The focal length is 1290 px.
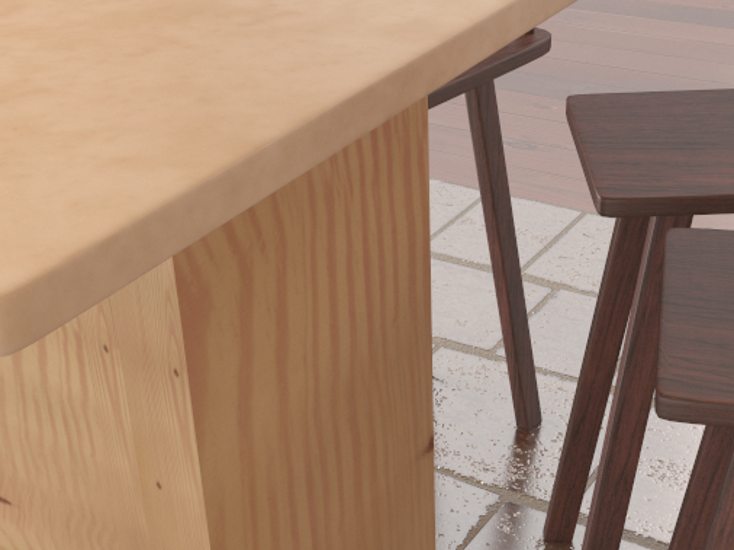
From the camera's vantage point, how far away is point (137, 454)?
1551mm

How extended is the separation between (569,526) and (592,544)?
35cm

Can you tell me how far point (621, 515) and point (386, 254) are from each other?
60 cm

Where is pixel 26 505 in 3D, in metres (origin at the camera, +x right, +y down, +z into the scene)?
(-0.47, 0.32, 1.75)

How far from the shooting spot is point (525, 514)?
2476 mm

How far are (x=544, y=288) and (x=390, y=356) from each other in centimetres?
149

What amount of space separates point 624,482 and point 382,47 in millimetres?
1148

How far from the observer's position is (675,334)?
1398mm

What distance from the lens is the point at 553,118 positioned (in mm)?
4274

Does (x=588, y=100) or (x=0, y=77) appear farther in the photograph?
(x=588, y=100)

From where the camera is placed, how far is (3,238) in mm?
751

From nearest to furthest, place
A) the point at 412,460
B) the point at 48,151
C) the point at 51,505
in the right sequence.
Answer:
the point at 48,151
the point at 51,505
the point at 412,460

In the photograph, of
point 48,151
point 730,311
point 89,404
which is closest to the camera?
point 48,151

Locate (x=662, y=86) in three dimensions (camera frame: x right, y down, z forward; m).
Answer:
(1.01, -0.65, 4.49)

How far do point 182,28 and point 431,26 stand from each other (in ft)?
0.70

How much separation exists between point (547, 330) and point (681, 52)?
207cm

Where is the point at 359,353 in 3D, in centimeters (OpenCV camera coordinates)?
(-1, 11, 176)

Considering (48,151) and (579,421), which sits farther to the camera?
(579,421)

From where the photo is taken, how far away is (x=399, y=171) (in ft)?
5.70

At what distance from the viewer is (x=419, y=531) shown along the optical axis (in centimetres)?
206

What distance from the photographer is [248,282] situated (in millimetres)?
1494

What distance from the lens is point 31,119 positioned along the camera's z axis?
0.92 meters

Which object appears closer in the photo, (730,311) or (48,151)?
(48,151)
